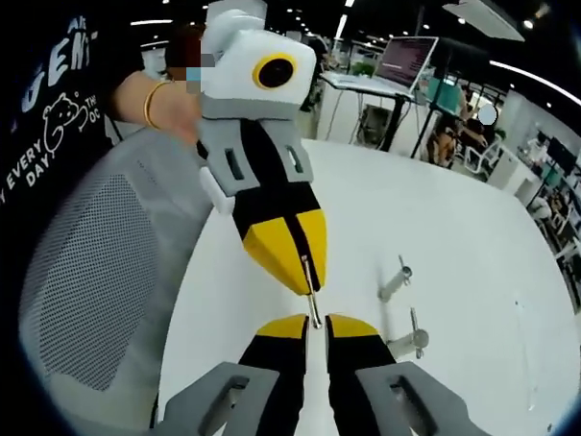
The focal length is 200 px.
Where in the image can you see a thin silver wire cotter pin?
(311,297)

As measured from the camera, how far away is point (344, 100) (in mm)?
1653

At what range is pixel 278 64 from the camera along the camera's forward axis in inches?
3.85

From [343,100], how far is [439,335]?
1978 millimetres

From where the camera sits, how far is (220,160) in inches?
4.41

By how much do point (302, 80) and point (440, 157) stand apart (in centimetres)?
218.4

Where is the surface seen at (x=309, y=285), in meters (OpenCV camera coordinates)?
(0.010, 0.037, 0.107)

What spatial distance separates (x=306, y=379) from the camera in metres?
0.151

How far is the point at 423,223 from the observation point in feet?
1.032

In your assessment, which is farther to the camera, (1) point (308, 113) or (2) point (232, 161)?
(1) point (308, 113)

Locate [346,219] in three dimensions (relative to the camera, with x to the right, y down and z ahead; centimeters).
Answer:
(8.7, 0.2, 30.9)

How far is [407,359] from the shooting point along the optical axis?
0.157 meters

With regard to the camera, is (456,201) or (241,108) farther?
(456,201)

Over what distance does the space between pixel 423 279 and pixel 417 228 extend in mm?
106

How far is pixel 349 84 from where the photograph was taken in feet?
1.488

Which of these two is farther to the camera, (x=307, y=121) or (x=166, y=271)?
(x=307, y=121)

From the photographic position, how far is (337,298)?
21.8 centimetres
